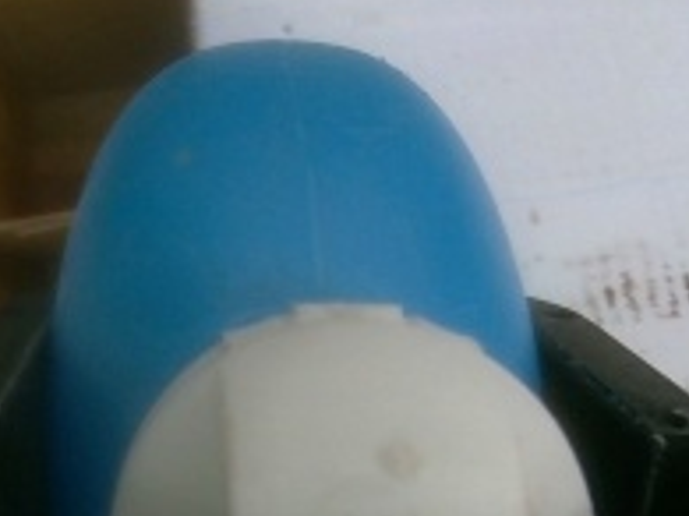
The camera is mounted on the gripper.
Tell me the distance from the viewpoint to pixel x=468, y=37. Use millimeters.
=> 463mm
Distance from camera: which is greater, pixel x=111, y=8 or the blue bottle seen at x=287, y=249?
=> pixel x=111, y=8
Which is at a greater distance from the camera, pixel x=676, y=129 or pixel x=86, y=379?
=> pixel x=676, y=129
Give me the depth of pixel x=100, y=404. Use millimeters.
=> 77mm
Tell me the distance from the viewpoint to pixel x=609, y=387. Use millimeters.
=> 87mm
